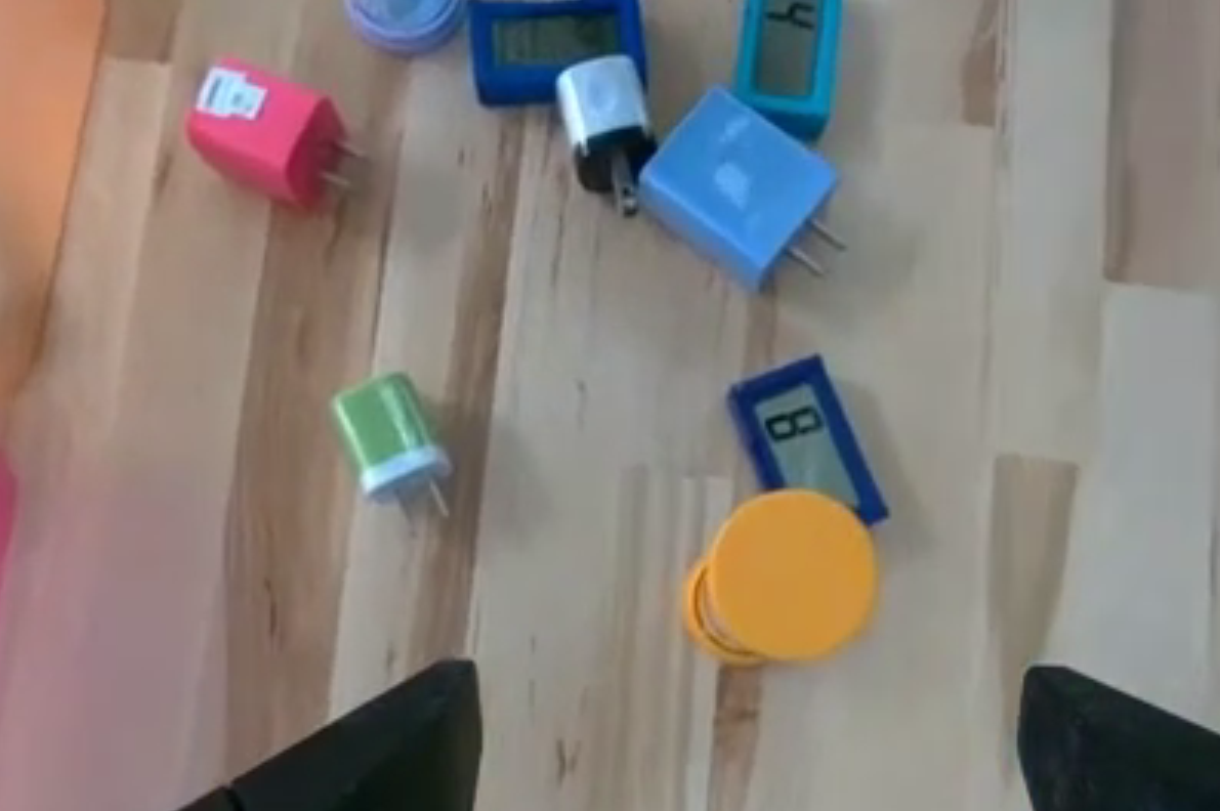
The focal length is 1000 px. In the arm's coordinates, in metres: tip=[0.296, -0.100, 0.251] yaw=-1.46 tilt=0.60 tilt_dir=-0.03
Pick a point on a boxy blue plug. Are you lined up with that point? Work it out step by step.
Boxy blue plug: at (732, 185)
Spot straight below the gripper: (623, 776)
Gap right in the image ≈ 0.033 m
Gap up in the image ≈ 0.196 m
Image right, in the arm's axes = (cos(yaw), sin(yaw)) = (cos(-1.46), sin(-1.46)) = (0.111, -0.994)
Image up, in the arm's axes = (-sin(yaw), cos(yaw)) = (0.994, 0.111)
Move = gap right × image right + gap up × image up = 0.033 × (0.111, -0.994) + 0.196 × (0.994, 0.111) = (0.198, -0.011) m
Goal = tip + move = (0.296, -0.100) + (0.198, -0.011) = (0.494, -0.111) m
Distance to move = √(0.198² + (-0.011)²) = 0.198 m
Lined up (within 0.02 m)? 0.198 ≥ 0.02, so no
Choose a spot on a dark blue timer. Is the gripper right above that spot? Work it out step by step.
Dark blue timer: at (803, 443)
Spot straight below the gripper: (623, 776)
Gap right in the image ≈ 0.061 m
Gap up in the image ≈ 0.112 m
Image right, in the arm's axes = (cos(yaw), sin(yaw)) = (cos(-1.46), sin(-1.46)) = (0.111, -0.994)
Image up, in the arm's axes = (-sin(yaw), cos(yaw)) = (0.994, 0.111)
Move = gap right × image right + gap up × image up = 0.061 × (0.111, -0.994) + 0.112 × (0.994, 0.111) = (0.118, -0.048) m
Goal = tip + move = (0.296, -0.100) + (0.118, -0.048) = (0.414, -0.148) m
Distance to move = √(0.118² + (-0.048)²) = 0.127 m
Lined up (within 0.02 m)? 0.127 ≥ 0.02, so no
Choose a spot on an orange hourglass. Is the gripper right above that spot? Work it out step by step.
Orange hourglass: at (779, 575)
Spot straight below the gripper: (623, 776)
Gap right in the image ≈ 0.033 m
Gap up in the image ≈ 0.048 m
Image right, in the arm's axes = (cos(yaw), sin(yaw)) = (cos(-1.46), sin(-1.46)) = (0.111, -0.994)
Image up, in the arm's axes = (-sin(yaw), cos(yaw)) = (0.994, 0.111)
Move = gap right × image right + gap up × image up = 0.033 × (0.111, -0.994) + 0.048 × (0.994, 0.111) = (0.051, -0.027) m
Goal = tip + move = (0.296, -0.100) + (0.051, -0.027) = (0.347, -0.127) m
Distance to move = √(0.051² + (-0.027)²) = 0.058 m
Lined up (within 0.02 m)? 0.058 ≥ 0.02, so no
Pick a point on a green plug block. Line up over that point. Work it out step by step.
Green plug block: at (385, 431)
Spot straight below the gripper: (623, 776)
Gap right in the image ≈ -0.080 m
Gap up in the image ≈ 0.107 m
Image right, in the arm's axes = (cos(yaw), sin(yaw)) = (cos(-1.46), sin(-1.46)) = (0.111, -0.994)
Image up, in the arm's axes = (-sin(yaw), cos(yaw)) = (0.994, 0.111)
Move = gap right × image right + gap up × image up = -0.080 × (0.111, -0.994) + 0.107 × (0.994, 0.111) = (0.097, 0.091) m
Goal = tip + move = (0.296, -0.100) + (0.097, 0.091) = (0.393, -0.009) m
Distance to move = √(0.097² + 0.091²) = 0.133 m
Lined up before moving (within 0.02 m)? 0.133 ≥ 0.02, so no
